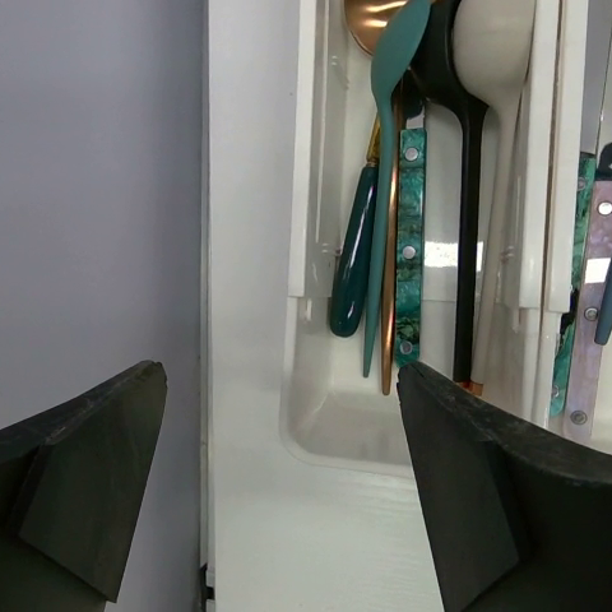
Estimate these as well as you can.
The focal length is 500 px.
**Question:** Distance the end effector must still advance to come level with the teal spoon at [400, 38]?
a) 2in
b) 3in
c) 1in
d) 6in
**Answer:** d

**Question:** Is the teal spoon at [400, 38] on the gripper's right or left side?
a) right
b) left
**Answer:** a

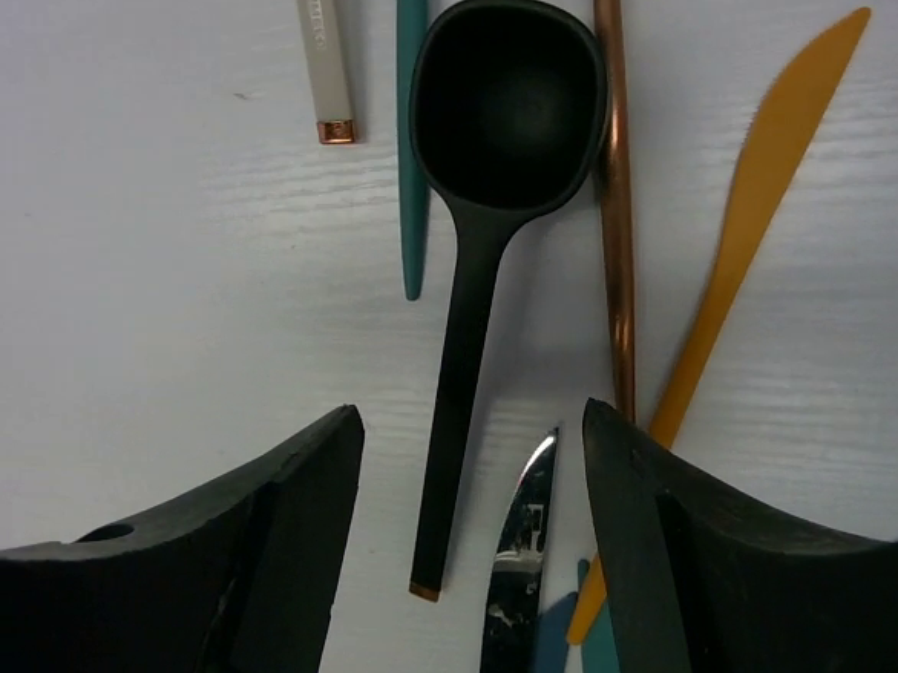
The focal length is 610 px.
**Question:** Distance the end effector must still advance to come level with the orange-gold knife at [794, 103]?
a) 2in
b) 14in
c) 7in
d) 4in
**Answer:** a

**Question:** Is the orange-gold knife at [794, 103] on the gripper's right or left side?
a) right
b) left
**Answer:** a

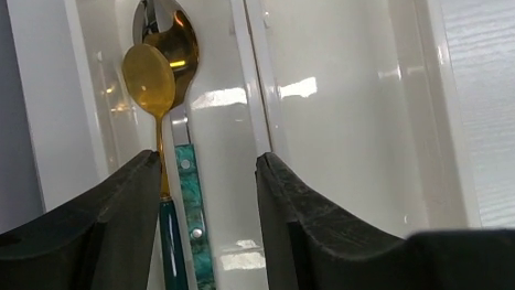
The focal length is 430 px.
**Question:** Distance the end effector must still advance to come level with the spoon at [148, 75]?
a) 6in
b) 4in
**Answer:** b

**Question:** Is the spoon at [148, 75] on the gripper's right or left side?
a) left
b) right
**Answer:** a

